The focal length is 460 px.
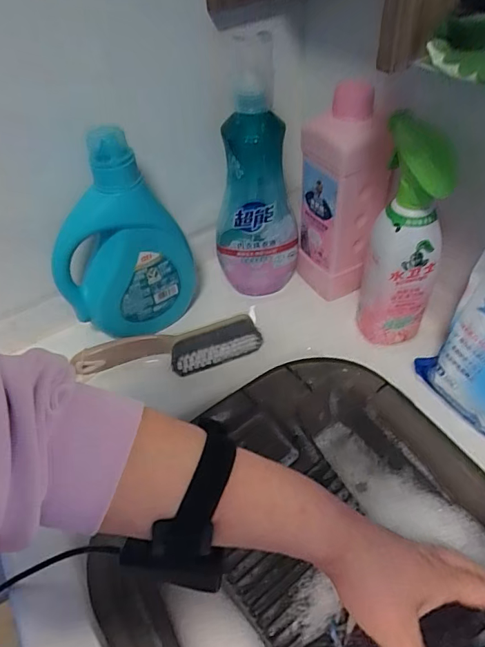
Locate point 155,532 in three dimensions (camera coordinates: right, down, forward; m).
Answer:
(-0.052, 0.125, 0.275)

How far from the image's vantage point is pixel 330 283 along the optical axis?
0.579 m

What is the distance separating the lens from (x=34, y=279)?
536mm

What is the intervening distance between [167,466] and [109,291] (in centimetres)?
28.6

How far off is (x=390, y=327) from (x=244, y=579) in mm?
299

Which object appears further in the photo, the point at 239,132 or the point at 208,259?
the point at 208,259

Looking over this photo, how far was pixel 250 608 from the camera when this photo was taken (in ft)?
1.285

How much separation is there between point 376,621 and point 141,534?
0.152 m

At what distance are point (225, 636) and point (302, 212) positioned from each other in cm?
44.7

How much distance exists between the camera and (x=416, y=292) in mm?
488

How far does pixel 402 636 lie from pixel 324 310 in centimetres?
37.9

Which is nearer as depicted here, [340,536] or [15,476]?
[15,476]

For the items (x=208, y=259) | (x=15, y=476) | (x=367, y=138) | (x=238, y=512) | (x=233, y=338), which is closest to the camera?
(x=15, y=476)

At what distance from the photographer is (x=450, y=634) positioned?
333mm

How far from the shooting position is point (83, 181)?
45.2 centimetres

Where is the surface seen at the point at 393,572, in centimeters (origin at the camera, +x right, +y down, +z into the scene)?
(9.3, 15.3, 28.2)

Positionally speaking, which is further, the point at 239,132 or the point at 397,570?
the point at 239,132

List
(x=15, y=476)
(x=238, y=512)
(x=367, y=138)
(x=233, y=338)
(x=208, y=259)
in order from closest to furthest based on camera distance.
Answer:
(x=15, y=476), (x=238, y=512), (x=367, y=138), (x=233, y=338), (x=208, y=259)

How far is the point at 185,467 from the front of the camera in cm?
26.8

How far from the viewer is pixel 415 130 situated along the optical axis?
41.7 cm

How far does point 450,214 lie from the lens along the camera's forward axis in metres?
0.434

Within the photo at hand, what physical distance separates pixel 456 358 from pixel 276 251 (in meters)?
0.238

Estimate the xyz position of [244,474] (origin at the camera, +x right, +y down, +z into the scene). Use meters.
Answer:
(0.001, 0.092, 0.282)
